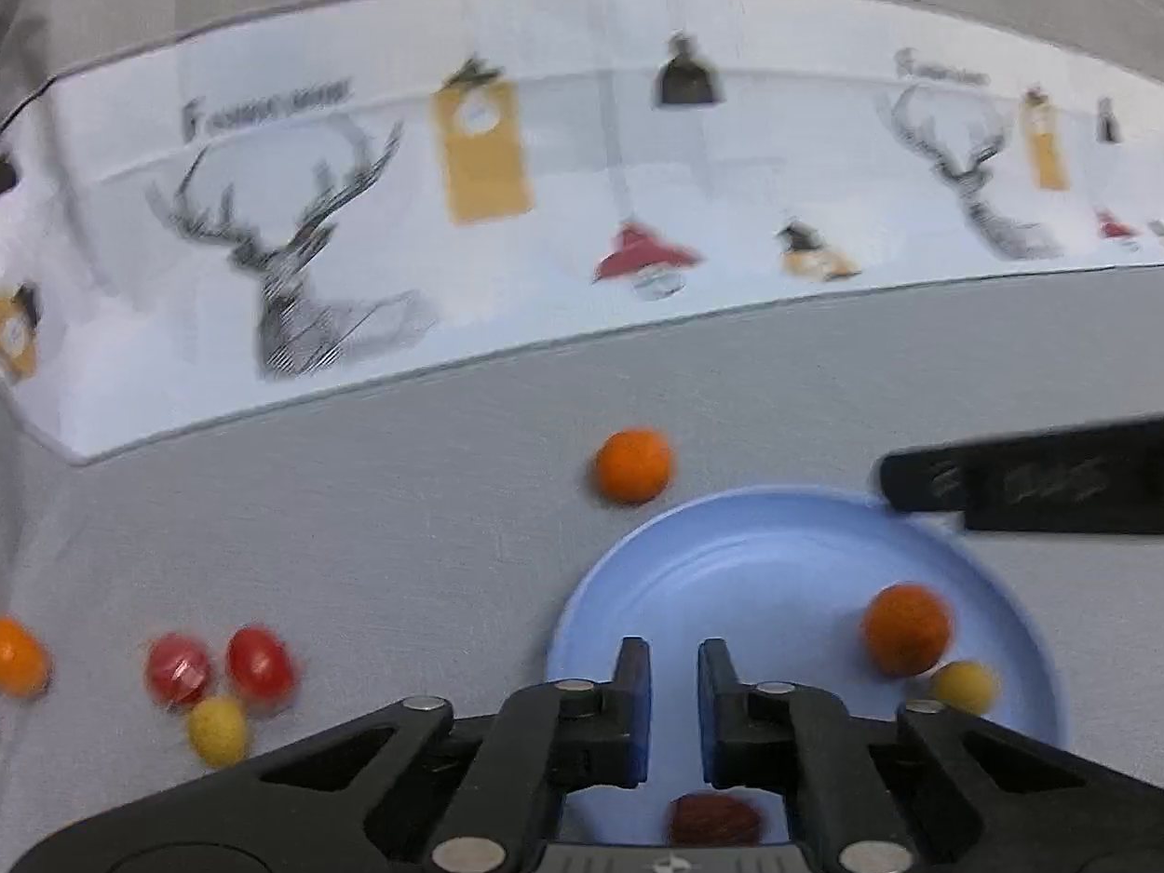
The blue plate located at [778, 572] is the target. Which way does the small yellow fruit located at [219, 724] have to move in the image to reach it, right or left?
right
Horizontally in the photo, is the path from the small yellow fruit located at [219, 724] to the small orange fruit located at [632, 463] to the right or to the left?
right
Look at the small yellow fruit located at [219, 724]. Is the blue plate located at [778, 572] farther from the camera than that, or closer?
farther
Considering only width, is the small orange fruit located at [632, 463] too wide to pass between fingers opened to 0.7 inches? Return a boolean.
true
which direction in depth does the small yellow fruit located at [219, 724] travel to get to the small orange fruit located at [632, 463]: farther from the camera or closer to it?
farther
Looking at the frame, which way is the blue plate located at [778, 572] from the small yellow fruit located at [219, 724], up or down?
up
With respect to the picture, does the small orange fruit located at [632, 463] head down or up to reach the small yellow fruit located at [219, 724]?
down
